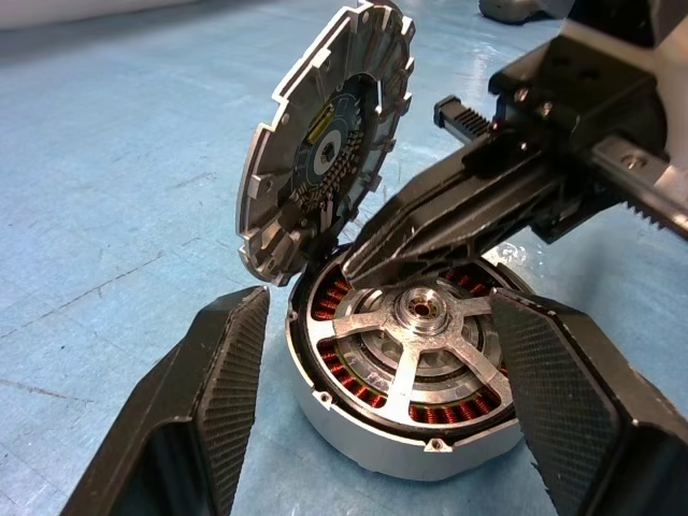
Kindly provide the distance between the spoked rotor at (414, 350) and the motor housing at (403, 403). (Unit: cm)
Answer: 1.7 cm
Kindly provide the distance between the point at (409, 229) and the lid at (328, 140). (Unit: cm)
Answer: 3.8 cm
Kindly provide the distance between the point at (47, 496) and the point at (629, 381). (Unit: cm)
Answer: 15.3 cm
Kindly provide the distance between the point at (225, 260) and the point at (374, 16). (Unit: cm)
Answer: 13.6 cm
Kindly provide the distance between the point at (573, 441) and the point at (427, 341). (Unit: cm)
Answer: 6.3 cm
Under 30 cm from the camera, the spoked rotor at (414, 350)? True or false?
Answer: true
